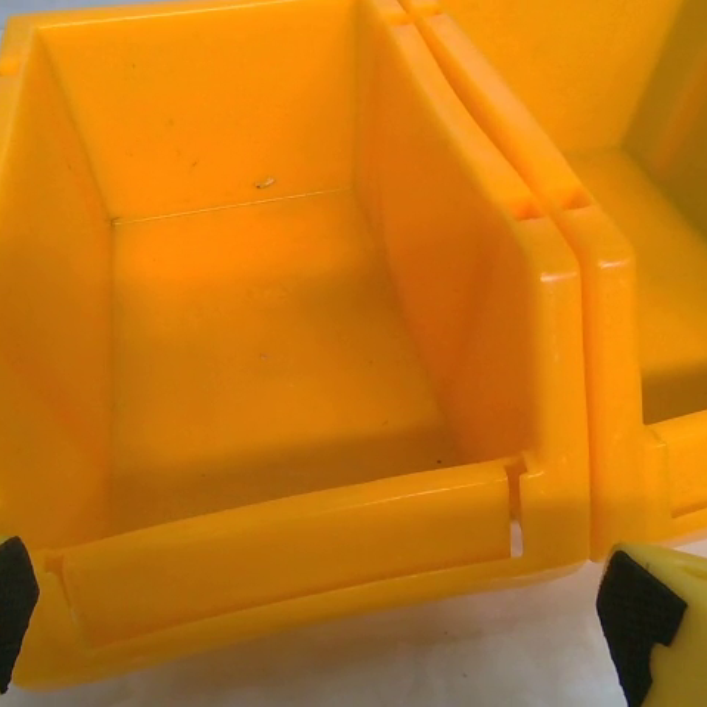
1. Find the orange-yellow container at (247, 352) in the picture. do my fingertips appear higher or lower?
Lower
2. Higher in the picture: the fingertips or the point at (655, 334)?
The point at (655, 334)
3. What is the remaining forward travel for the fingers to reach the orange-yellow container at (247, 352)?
About 11 cm
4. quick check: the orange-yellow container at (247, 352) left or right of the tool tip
Left
